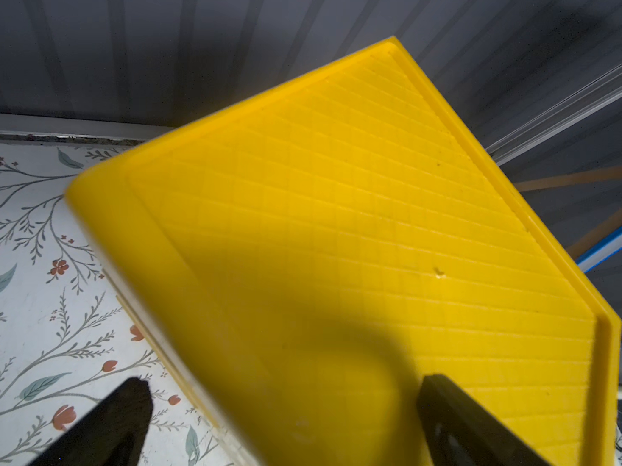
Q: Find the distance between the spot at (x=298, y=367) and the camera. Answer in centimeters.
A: 8.2 cm.
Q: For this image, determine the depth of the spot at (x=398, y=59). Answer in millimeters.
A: 175 mm.
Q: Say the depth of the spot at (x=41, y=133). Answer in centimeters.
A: 26.8 cm.
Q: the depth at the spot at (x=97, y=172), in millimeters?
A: 72 mm.
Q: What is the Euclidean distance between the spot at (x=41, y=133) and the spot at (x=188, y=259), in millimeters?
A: 329 mm.
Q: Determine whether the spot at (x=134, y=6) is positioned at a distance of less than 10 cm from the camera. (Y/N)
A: N.
